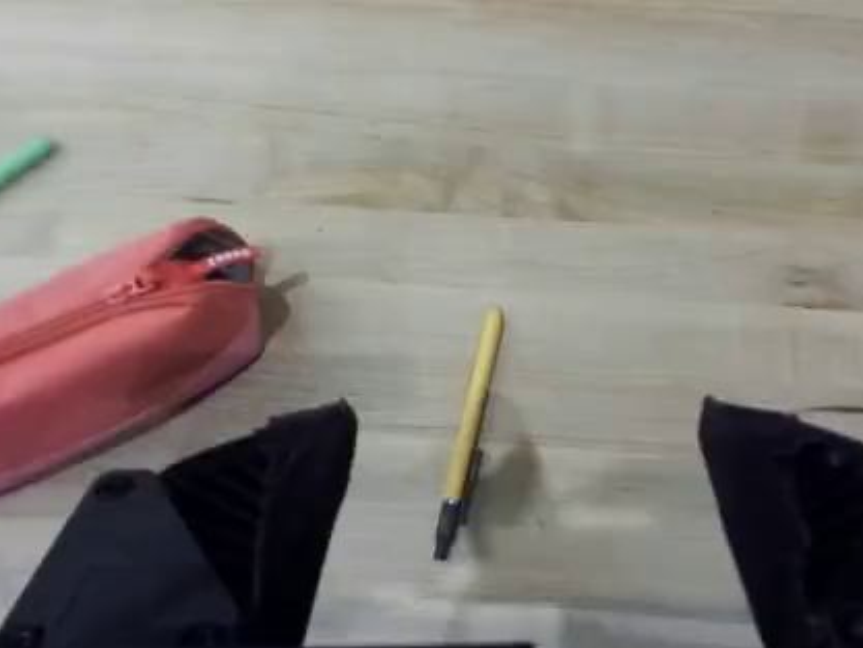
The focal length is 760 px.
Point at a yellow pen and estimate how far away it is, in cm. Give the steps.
Position in the image: (468, 423)
Edge pixels: (441, 559), (499, 309)
Apparent span = √((499 − 441)² + (559 − 309)²) = 257 px
Actual span ≈ 14.6 cm
Distance = focal length × actual span / apparent span = 760 × 14.6 / 257 = 43.2 cm
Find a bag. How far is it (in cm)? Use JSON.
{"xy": [58, 363], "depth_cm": 37.7}
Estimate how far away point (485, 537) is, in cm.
42.8
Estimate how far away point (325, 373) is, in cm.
44.8
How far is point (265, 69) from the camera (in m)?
0.49
